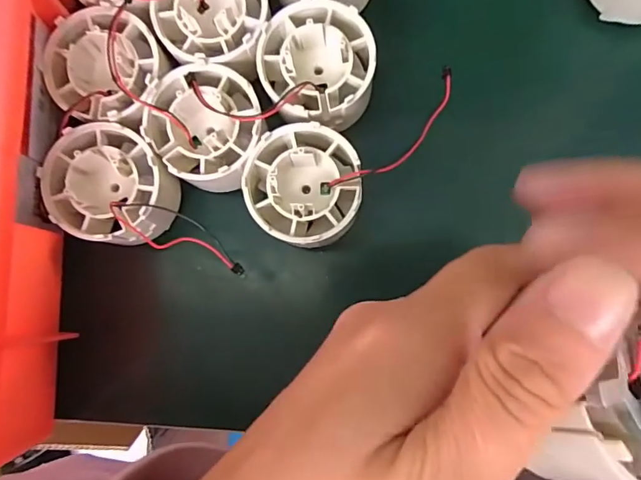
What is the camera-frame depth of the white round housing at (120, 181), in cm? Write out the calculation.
Edges: (39, 183), (180, 183)
True size across the view ≈ 6.5 cm
Apparent size = 180 - 39 = 141 px
Focal length ≈ 480 px
Distance = focal length × true size / apparent size = 480 × 6.5 / 141 = 22.1 cm
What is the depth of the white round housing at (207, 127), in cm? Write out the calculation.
Edges: (228, 67), (178, 178)
True size across the view ≈ 5.7 cm
Apparent size = √((228 - 178)² + (178 - 67)²) = 122 px
Distance = focal length × true size / apparent size = 480 × 5.7 / 122 = 22.4 cm
